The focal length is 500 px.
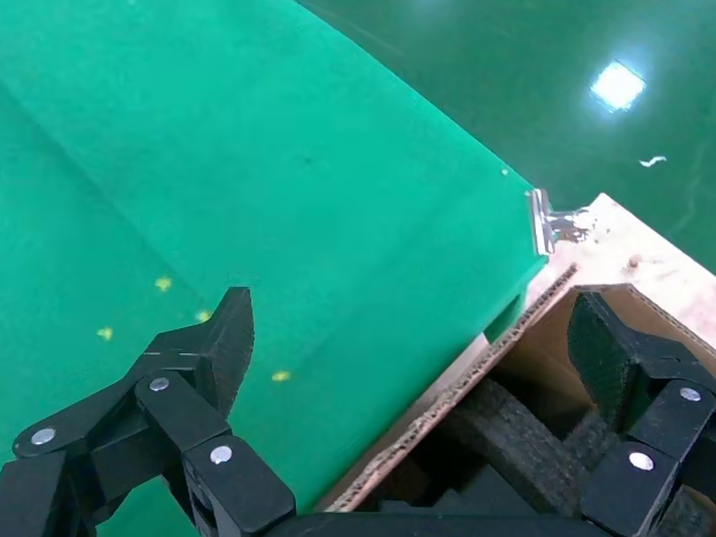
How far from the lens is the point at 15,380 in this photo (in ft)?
1.602

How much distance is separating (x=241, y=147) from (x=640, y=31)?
45.9 centimetres

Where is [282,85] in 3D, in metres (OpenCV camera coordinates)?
(-0.083, -0.204, 0.566)

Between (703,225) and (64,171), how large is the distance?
662 mm

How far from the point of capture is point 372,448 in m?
0.445

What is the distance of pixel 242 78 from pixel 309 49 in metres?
0.083

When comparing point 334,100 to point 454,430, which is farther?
point 334,100

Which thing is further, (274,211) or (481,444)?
(274,211)

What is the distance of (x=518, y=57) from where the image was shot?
1.795 feet

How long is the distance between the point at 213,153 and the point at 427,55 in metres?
0.259

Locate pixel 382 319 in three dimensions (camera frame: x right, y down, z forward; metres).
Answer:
(0.024, 0.049, 0.476)

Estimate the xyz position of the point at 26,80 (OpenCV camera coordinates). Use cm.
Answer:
(-38.5, -21.8, 60.1)

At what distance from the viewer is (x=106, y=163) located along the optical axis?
55.4 centimetres

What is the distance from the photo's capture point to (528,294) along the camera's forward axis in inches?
18.64

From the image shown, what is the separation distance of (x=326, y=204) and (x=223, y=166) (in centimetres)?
12.1

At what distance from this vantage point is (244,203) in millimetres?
525

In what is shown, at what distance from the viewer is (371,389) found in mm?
457

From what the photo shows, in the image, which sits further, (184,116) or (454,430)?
(184,116)

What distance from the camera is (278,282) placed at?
49.6 cm

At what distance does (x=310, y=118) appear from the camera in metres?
0.550

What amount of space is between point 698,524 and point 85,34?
78.8cm
